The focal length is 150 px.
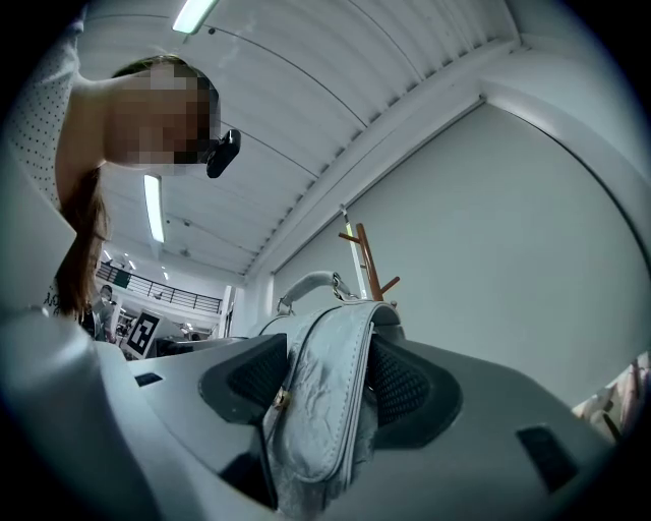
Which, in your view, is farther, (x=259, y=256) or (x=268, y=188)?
(x=259, y=256)

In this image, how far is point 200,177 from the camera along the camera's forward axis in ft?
4.354

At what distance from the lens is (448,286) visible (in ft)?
2.235

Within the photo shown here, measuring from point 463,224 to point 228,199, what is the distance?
2.284m

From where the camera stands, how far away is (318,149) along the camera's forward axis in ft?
4.347

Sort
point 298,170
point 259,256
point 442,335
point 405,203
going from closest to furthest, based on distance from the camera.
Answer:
point 442,335 → point 405,203 → point 298,170 → point 259,256

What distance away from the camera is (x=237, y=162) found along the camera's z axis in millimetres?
1303

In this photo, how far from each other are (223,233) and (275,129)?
1.698m

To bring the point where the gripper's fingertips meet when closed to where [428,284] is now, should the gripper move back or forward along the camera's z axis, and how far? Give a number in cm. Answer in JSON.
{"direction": "forward", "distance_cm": 66.1}

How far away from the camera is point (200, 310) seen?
5942mm

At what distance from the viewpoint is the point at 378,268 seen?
1.062 m

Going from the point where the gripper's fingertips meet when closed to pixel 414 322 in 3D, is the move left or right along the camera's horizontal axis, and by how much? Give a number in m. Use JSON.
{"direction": "right", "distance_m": 0.502}

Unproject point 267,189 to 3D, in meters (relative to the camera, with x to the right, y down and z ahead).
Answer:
(-0.694, -0.825, 1.645)

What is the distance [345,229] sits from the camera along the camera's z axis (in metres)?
1.481

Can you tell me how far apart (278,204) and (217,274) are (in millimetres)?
2079

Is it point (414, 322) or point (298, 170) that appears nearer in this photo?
point (414, 322)

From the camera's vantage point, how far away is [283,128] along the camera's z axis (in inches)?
43.94

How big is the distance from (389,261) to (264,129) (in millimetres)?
1550

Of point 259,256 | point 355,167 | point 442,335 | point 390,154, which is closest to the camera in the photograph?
point 442,335

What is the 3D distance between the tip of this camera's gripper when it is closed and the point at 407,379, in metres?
0.069

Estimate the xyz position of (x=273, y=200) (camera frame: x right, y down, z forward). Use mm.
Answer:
(-663, -738, 1791)

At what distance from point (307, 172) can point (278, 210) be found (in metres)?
0.651

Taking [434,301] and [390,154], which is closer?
[434,301]

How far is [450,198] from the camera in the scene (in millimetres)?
773

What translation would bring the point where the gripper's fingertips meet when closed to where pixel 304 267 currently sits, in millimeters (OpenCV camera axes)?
(-258, 34, 1763)

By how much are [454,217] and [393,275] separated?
1.717ft

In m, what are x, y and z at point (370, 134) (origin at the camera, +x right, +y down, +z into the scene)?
(0.391, -1.102, 1.104)
